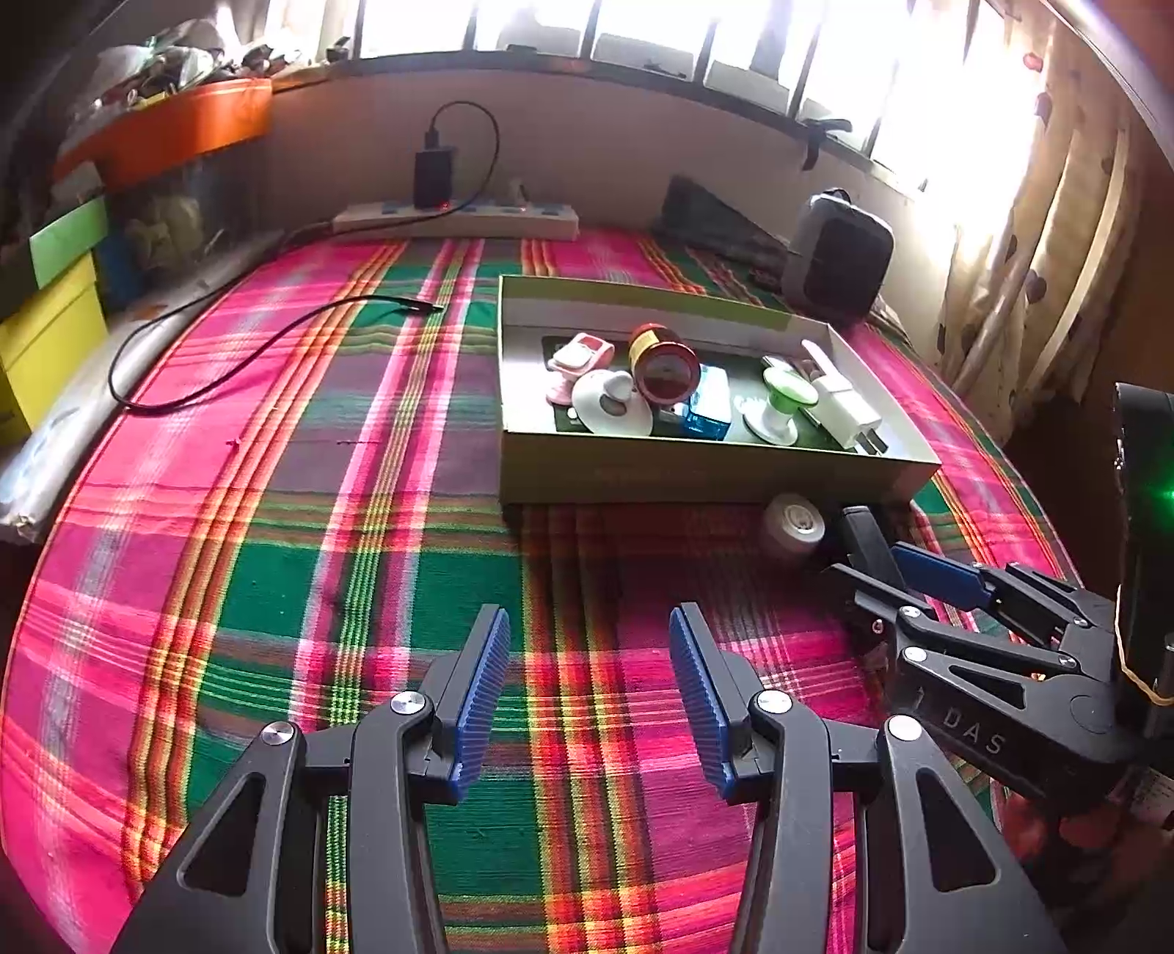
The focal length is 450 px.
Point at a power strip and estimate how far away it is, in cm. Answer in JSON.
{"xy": [486, 220], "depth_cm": 38.2}
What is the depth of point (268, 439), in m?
0.17
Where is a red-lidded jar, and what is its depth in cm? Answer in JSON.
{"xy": [666, 369], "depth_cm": 20.1}
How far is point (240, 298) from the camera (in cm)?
26.2
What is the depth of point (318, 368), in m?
0.21
